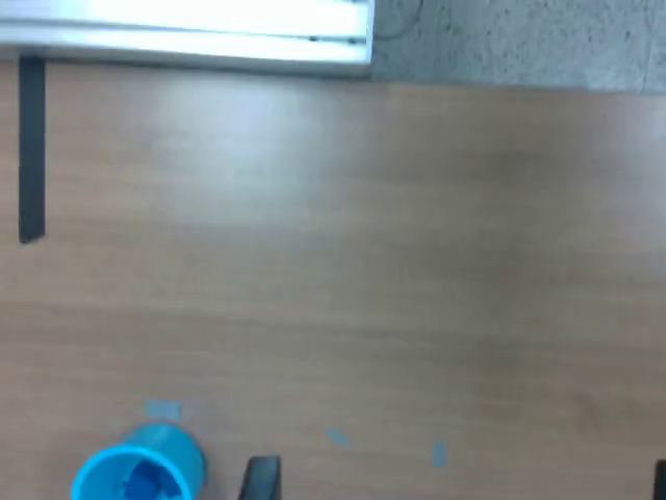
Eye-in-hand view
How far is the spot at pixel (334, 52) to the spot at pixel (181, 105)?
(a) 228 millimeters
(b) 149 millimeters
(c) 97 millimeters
(b) 149 millimeters
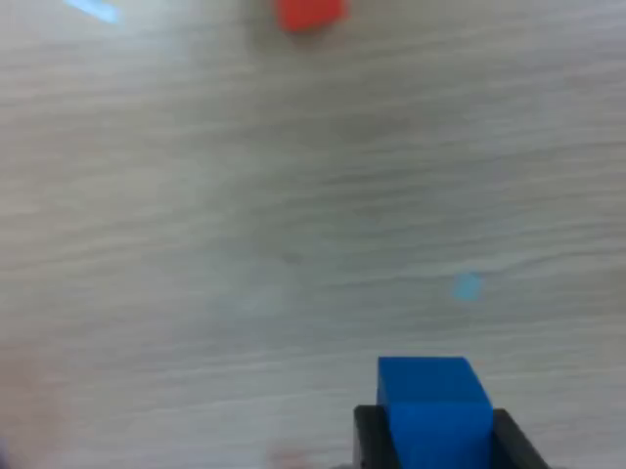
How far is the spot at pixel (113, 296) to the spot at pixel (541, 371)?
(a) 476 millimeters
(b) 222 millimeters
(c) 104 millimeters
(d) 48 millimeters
(b) 222 millimeters
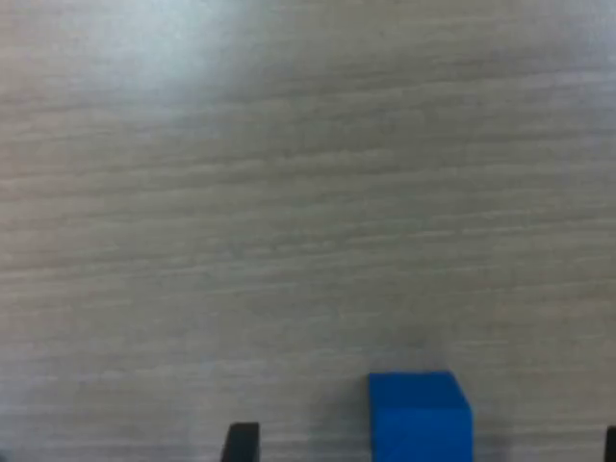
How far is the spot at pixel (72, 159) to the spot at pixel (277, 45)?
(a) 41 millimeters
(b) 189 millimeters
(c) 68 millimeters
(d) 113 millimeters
(c) 68 millimeters
